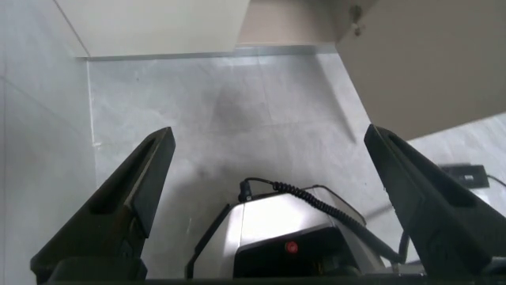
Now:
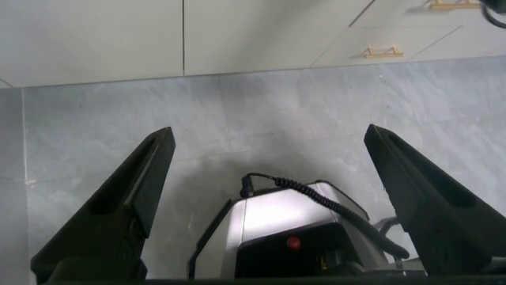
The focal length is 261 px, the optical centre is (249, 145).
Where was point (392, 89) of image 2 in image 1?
hidden
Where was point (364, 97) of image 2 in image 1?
hidden
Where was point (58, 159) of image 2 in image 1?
[119, 125]
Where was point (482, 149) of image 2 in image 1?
[490, 131]
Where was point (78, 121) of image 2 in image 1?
[136, 92]
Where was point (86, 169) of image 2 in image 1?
[144, 134]
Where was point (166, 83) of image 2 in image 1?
[212, 61]
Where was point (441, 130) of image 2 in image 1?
hidden
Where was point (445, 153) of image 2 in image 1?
[457, 134]
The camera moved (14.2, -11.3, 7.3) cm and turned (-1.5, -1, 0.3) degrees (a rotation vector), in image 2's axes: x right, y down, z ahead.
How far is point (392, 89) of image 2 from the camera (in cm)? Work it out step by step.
In image 1: hidden, so can't triangulate
Estimated depth: about 102.0 cm
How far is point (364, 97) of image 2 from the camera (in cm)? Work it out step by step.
In image 1: hidden, so can't triangulate
Estimated depth: about 97.9 cm
